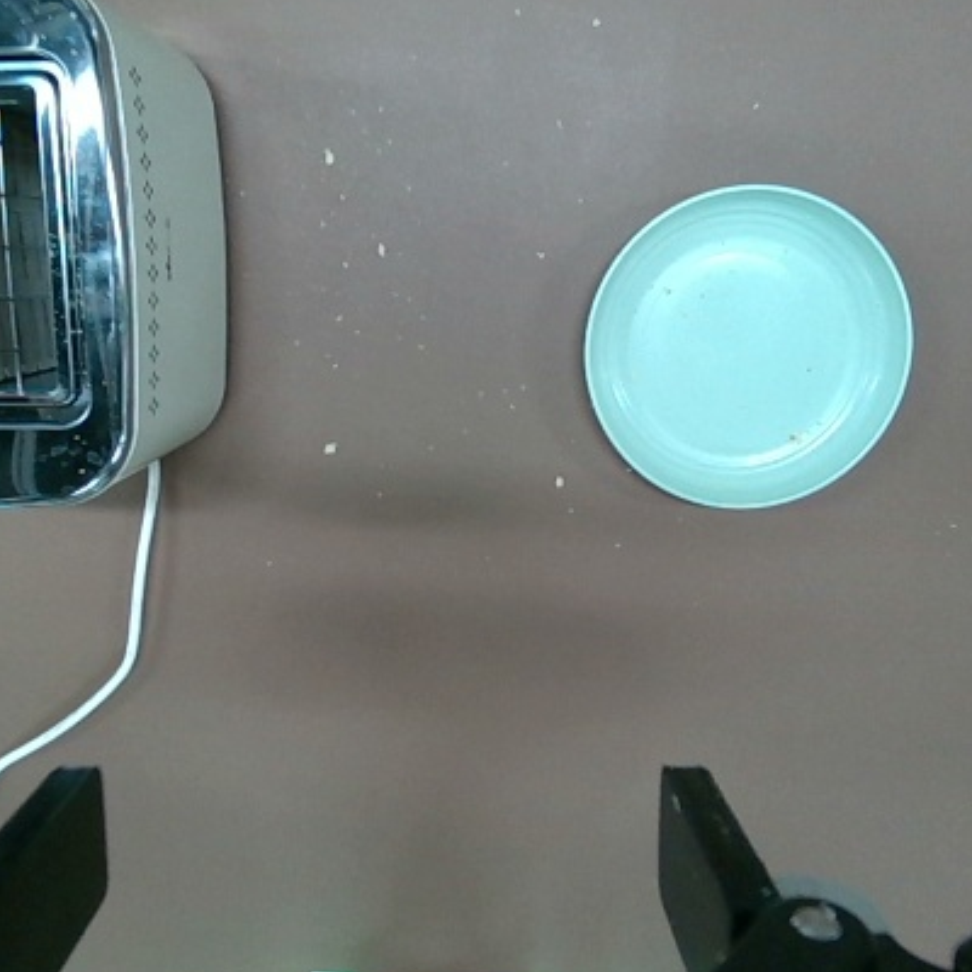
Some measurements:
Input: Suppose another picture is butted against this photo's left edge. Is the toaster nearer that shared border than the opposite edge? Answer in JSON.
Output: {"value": "yes"}
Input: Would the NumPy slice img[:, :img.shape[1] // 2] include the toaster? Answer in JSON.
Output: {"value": "yes"}
